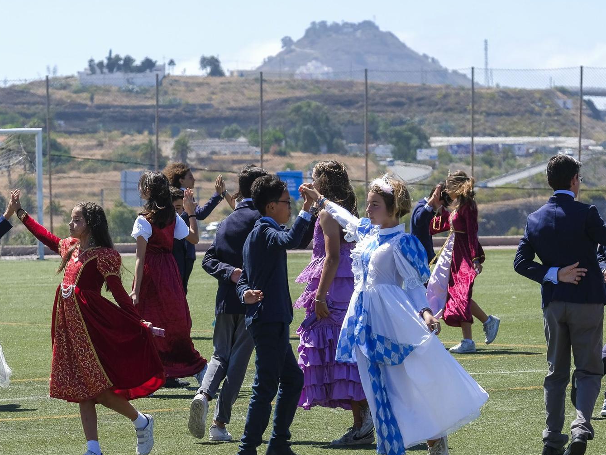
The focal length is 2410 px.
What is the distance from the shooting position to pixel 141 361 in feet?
50.1

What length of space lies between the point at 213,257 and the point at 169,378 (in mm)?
4862

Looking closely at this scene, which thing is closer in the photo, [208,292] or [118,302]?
[118,302]

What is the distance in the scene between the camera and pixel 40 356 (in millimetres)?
26030

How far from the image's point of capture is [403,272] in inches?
539

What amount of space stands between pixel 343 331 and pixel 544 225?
4.95 ft

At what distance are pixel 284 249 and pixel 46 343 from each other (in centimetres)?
1428

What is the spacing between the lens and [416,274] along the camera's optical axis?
13.7m

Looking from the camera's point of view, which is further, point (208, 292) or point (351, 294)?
point (208, 292)

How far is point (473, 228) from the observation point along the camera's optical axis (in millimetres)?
26460

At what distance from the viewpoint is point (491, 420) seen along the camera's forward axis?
17.7m

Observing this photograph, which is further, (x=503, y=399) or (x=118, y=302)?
(x=503, y=399)

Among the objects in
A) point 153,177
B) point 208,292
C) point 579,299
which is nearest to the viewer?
point 579,299

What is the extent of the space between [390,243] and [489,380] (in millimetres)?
8078

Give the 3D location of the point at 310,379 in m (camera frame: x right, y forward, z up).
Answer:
(0.05, 16.41, -1.04)

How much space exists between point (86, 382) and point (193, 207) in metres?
6.74

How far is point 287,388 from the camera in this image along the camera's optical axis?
14819 mm

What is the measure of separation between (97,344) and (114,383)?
267mm

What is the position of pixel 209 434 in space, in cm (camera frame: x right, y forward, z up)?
(-66, 1697, -146)

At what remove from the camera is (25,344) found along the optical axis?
1106 inches

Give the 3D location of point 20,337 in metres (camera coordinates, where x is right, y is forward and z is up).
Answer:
(-3.47, 29.54, -1.35)

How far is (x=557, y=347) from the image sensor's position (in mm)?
14689

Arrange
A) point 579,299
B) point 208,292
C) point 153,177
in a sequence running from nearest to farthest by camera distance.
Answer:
point 579,299 → point 153,177 → point 208,292
